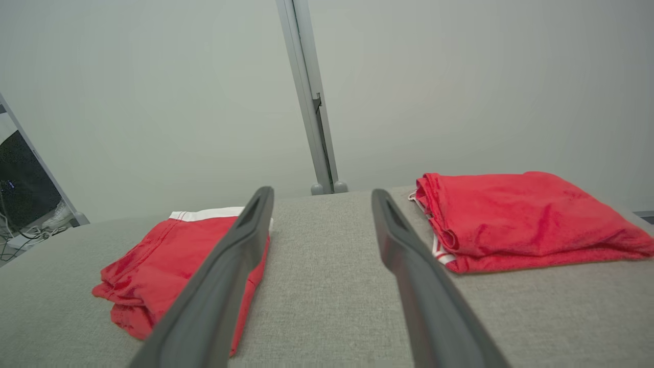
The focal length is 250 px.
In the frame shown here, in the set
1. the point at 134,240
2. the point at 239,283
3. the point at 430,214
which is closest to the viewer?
the point at 239,283

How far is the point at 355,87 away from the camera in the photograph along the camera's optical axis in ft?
2.043

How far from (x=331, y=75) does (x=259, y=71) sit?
0.182 m

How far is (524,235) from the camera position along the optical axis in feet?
0.808

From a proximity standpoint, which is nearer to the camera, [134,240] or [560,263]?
[560,263]

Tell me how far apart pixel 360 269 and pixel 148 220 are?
1.491 ft

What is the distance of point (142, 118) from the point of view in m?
0.728

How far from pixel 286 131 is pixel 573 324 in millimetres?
644

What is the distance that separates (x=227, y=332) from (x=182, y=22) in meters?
0.753

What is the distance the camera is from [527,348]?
0.581 feet

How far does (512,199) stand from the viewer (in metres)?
0.291

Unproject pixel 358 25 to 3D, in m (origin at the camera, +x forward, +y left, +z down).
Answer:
(0.559, -0.075, -0.347)

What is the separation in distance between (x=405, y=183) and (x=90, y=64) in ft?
3.116

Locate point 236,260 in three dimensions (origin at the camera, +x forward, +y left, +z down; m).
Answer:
(0.073, 0.026, 0.024)

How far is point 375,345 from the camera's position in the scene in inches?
7.83

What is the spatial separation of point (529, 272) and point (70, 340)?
47.8 centimetres

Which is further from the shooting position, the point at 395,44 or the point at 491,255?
the point at 395,44

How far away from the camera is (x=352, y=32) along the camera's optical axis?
56.7 centimetres

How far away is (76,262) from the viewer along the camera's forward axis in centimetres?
39.2

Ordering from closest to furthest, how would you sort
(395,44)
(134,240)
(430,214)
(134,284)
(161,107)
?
(134,284) → (430,214) → (134,240) → (395,44) → (161,107)

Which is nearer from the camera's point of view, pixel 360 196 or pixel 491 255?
pixel 491 255

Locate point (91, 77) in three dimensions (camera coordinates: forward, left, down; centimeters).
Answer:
(68.6, 66.8, -29.2)

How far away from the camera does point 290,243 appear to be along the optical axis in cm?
33.2
